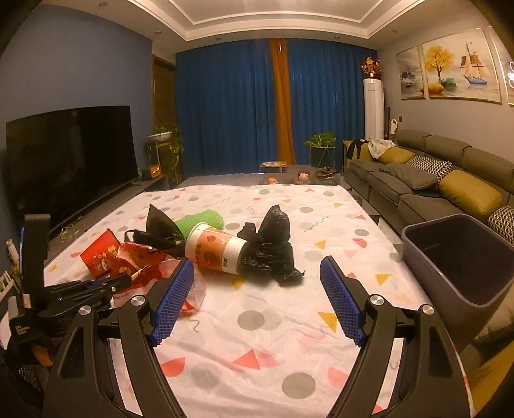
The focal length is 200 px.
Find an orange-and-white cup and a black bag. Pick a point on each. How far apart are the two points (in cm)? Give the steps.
Orange-and-white cup: pixel (211, 249), depth ≈ 27.1 cm
Black bag: pixel (268, 250), depth ≈ 28.0 cm
Difference in the image plane ≈ 8.0 cm
Depth difference = 28.0 - 27.1 = 0.9 cm
Total distance = sqrt(difference in the image plane^2 + depth difference^2) = sqrt(8.0^2 + 0.9^2) = 8.1 cm
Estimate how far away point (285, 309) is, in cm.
22.5
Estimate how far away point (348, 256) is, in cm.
30.8
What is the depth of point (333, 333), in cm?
18.2
